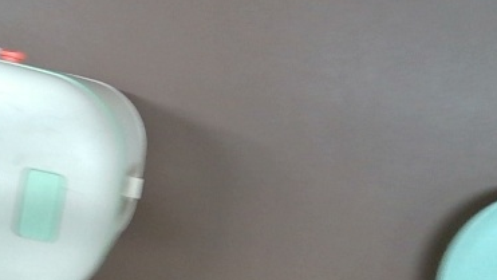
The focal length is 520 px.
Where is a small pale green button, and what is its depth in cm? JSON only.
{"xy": [44, 188], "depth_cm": 32.0}
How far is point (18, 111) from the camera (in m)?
0.32
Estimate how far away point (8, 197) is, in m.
0.32
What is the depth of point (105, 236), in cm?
34.4
